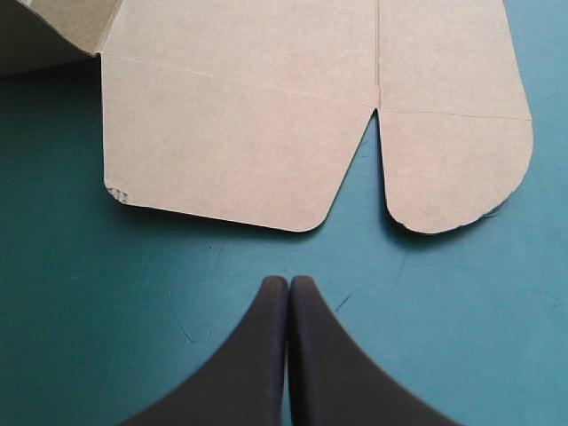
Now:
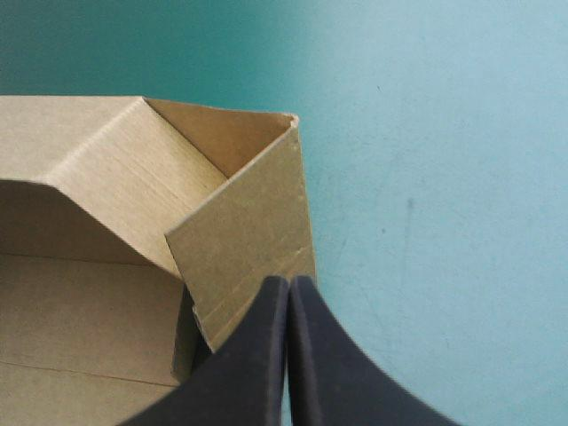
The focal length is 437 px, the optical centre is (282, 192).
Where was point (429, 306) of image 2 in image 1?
[392, 43]
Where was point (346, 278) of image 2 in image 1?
[301, 20]
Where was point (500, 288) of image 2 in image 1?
[465, 30]
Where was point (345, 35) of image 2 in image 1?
out of view
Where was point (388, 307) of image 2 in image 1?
[347, 44]
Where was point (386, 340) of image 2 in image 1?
[344, 70]
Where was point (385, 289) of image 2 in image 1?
[345, 30]
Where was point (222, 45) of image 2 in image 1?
out of view
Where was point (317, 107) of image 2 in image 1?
out of view
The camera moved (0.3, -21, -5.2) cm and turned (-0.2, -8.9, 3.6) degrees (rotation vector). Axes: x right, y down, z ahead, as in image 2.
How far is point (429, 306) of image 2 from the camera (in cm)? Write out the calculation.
Match in image 1: (392, 43)
Lens distortion: small
Corrected for the turn = (392, 43) rotated by (0.2, 8.9, -3.6) degrees = (457, 24)
Shift in y = 24 - 306 = -282 px
Pixels from centre = 24 - 192 = -168 px
Depth = (focal length * move down - pixels from centre * move ahead) / shift = (437 * (-21) - (-168) * (-5.2)) / (-282) = (-9177 - 873.6) / (-282) = -10050.6 / (-282) = 35.6 cm
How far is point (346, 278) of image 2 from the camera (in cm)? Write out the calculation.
Match in image 1: (301, 20)
Lens distortion: small
Corrected for the turn = (301, 20) rotated by (0.2, 8.9, -3.6) degrees = (359, 12)
Shift in y = 12 - 278 = -266 px
Pixels from centre = 12 - 192 = -180 px
Depth = (focal length * move down - pixels from centre * move ahead) / shift = (437 * (-21) - (-180) * (-5.2)) / (-266) = (-9177 - 936) / (-266) = -10113 / (-266) = 38.0 cm
